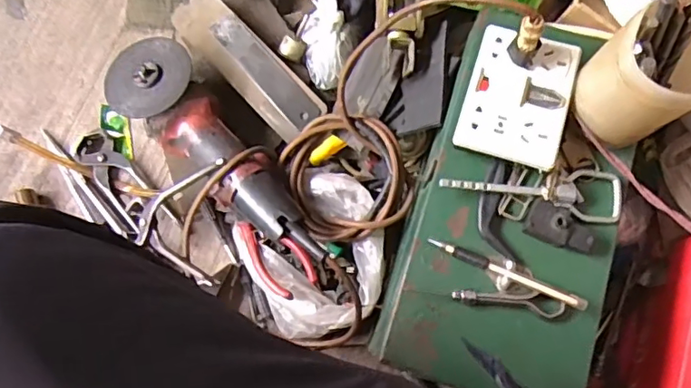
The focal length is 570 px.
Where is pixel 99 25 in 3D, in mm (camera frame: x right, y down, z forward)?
(-286, -196, 649)

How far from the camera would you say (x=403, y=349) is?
0.45 metres

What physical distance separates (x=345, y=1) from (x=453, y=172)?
9.37 inches

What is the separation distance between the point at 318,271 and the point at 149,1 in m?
0.37

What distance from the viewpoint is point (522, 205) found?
478 millimetres

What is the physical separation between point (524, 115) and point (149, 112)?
35.0 centimetres

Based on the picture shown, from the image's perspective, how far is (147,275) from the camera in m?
0.22

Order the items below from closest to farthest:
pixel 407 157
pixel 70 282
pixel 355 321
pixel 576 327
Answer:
pixel 70 282 < pixel 576 327 < pixel 355 321 < pixel 407 157

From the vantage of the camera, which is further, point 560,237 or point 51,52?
point 51,52

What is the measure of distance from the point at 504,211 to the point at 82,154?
445mm

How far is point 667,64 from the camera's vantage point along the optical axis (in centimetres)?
43.3

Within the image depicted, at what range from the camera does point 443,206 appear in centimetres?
47.4

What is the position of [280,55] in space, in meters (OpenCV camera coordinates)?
(-0.071, -0.151, 0.612)

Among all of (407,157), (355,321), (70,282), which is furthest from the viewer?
(407,157)

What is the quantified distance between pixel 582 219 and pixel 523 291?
0.08m

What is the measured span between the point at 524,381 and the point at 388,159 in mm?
227

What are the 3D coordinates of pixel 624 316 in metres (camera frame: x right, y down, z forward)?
(0.295, 0.130, 0.608)

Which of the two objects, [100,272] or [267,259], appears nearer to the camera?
[100,272]

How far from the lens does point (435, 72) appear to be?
54.8cm

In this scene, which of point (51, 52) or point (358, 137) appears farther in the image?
point (51, 52)

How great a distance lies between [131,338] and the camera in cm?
20.0

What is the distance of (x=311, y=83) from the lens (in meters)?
0.62

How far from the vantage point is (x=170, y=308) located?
21.7 centimetres
